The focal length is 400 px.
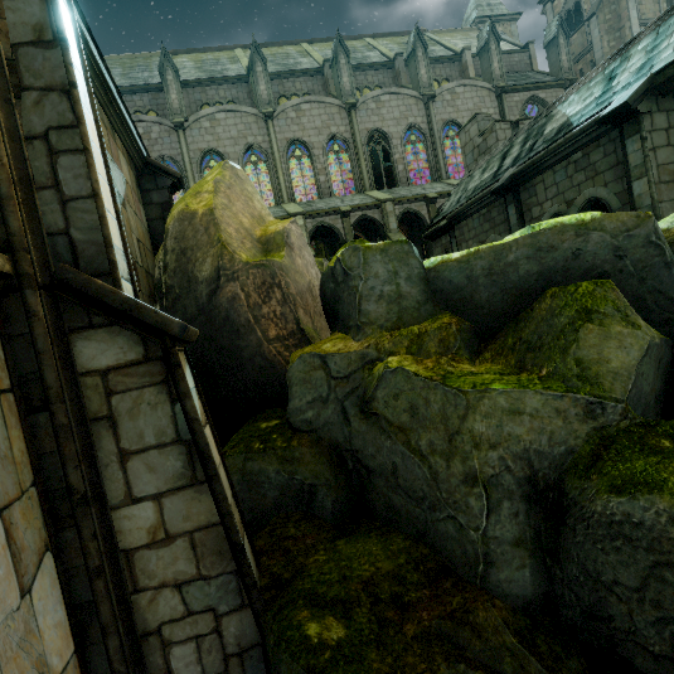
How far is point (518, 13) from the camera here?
49.4m

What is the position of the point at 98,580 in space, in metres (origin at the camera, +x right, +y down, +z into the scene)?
(-1.73, 1.76, 2.71)

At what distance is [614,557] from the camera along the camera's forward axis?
2816mm

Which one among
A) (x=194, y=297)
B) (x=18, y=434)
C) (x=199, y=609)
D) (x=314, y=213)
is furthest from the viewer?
(x=314, y=213)

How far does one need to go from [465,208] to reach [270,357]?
452 inches

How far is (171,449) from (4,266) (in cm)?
171

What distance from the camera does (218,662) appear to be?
3.03 metres

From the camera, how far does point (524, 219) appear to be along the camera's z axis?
1259 cm

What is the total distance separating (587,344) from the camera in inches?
139

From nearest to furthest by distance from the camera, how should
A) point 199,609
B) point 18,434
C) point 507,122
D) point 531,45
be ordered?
point 18,434 < point 199,609 < point 507,122 < point 531,45

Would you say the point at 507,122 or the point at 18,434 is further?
the point at 507,122

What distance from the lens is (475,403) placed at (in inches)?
131

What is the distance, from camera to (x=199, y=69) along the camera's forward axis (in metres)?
32.9

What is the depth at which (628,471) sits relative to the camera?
2.78 metres

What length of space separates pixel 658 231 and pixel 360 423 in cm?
337

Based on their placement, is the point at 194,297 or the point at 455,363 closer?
the point at 455,363

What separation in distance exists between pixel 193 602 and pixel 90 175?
340 cm

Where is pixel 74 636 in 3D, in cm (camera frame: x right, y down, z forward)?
(-186, 212, 263)

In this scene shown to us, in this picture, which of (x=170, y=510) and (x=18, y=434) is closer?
(x=18, y=434)

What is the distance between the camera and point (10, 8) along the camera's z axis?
2.94 m

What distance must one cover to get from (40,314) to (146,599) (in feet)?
7.50

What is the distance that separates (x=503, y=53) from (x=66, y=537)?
1768 inches

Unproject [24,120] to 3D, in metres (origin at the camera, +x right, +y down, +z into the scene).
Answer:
(-2.30, -1.59, 2.91)
